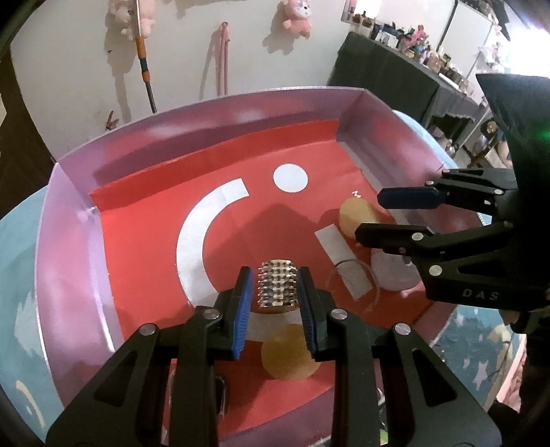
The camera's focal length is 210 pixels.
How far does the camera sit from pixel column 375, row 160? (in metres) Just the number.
0.22

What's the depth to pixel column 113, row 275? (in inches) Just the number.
5

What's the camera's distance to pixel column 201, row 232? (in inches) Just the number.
6

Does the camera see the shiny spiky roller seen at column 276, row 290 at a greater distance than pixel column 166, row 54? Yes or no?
No.

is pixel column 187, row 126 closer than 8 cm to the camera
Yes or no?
No.

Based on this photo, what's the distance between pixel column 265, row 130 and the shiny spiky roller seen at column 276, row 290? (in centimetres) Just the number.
14

